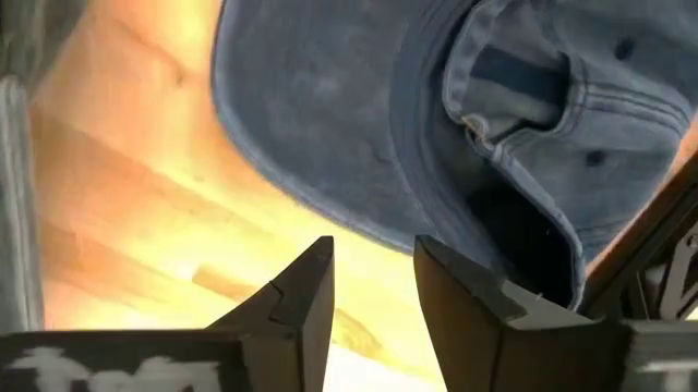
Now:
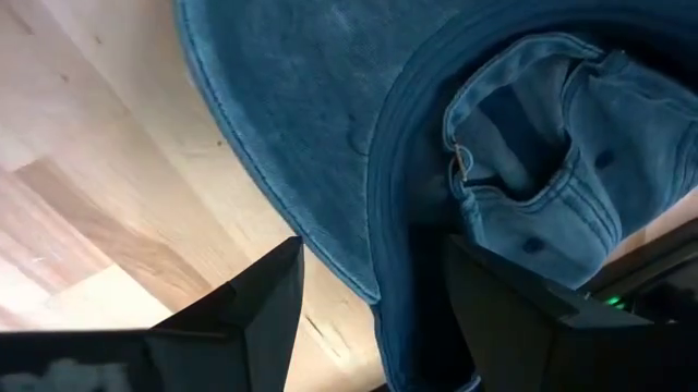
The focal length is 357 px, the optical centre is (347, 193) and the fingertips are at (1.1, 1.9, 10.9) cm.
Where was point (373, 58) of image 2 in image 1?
[364, 93]
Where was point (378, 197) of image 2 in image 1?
[423, 188]
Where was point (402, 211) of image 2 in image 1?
[451, 188]
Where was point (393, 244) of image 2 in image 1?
[456, 218]
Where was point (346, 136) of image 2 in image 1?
[373, 156]
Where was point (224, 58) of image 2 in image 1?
[266, 149]
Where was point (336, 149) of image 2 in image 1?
[372, 170]
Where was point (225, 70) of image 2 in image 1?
[271, 156]
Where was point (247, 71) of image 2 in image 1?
[289, 151]
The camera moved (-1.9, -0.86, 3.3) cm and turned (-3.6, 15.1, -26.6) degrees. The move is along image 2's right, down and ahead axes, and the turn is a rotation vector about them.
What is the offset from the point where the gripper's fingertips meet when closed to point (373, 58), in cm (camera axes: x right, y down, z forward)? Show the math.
Match in image 1: (364, 93)
Lens distortion: small
Corrected for the turn = (364, 93) rotated by (3.6, -15.1, 26.6) degrees = (322, 65)
Disparity in x = 322 - 373 = -51 px
Pixels from centre = 322 - 347 = -25 px
Depth = (focal length · move right - pixels from centre · move ahead) / disparity = (357 · (-1.9) - (-25) · 3.3) / (-51) = (-678.3 - (-82.5)) / (-51) = -595.8 / (-51) = 11.7 cm
Right of the camera = (x - centre x) · depth / focal length = (373 - 347) · 11.7 / 357 = 0.9 cm
Down from the camera = (y - centre y) · depth / focal length = (58 - 193) · 11.7 / 357 = -4.4 cm
From the fingertips = (right, down, depth) - fingertips = (0.9, -4.4, 11.7) - (1.1, 1.9, 10.9) = (-0.2, -6.3, 0.8) cm
If I closed now, would that point be between the fingertips? no
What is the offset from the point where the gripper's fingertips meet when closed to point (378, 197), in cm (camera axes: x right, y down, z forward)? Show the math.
Match in image 1: (423, 188)
Lens distortion: small
Corrected for the turn = (423, 188) rotated by (3.6, -15.1, 26.6) degrees = (330, 179)
Disparity in x = 330 - 378 = -48 px
Pixels from centre = 330 - 347 = -17 px
Depth = (focal length · move right - pixels from centre · move ahead) / disparity = (357 · (-1.9) - (-17) · 3.3) / (-48) = (-678.3 - (-56.1)) / (-48) = -622.2 / (-48) = 13.0 cm
Right of the camera = (x - centre x) · depth / focal length = (378 - 347) · 13.0 / 357 = 1.1 cm
Down from the camera = (y - centre y) · depth / focal length = (197 - 193) · 13.0 / 357 = 0.1 cm
From the fingertips = (right, down, depth) - fingertips = (1.1, 0.1, 13.0) - (1.1, 1.9, 10.9) = (0.0, -1.8, 2.1) cm
If I closed now, would that point be between the fingertips? no
